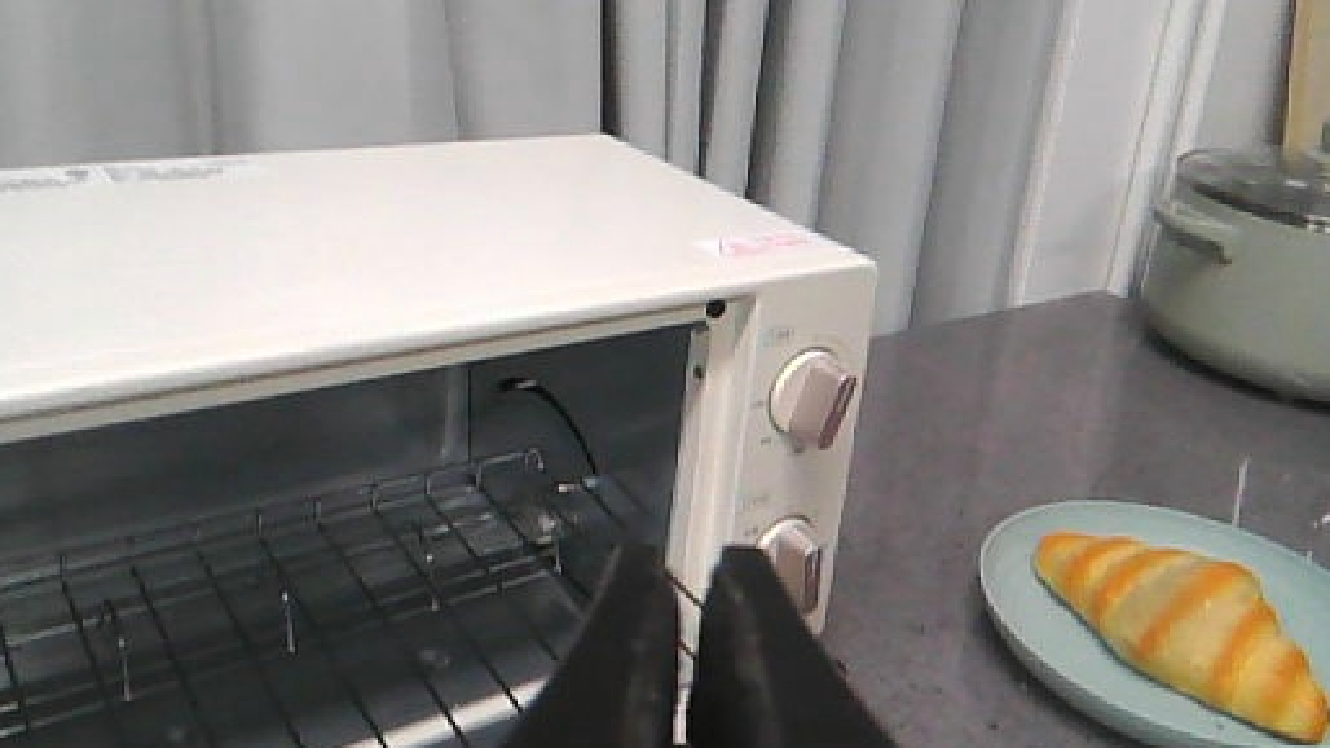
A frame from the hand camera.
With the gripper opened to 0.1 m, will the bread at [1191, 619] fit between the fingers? Yes
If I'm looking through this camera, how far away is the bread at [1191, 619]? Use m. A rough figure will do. 0.58 m
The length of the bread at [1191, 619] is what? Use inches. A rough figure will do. 5 in
